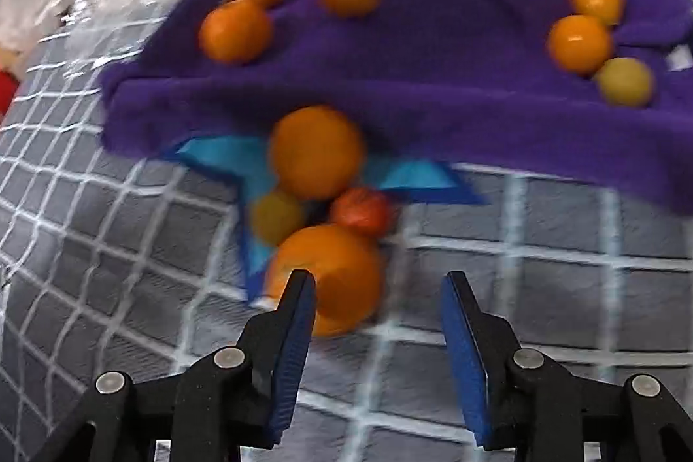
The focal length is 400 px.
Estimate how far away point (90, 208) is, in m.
0.203
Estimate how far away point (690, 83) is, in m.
0.150
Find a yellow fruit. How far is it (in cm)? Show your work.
Pixel: (276, 215)
Endpoints: (254, 234), (296, 199)
Size in the image = √((296 - 254)² + (234 - 199)²) = 55 px
Real size ≈ 2.3 cm
Depth = focal length · real size / size in the image = 400 · 2.3 / 55 = 16.7 cm
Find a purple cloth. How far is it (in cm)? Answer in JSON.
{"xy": [466, 10], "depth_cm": 22.5}
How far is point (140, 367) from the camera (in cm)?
14.7
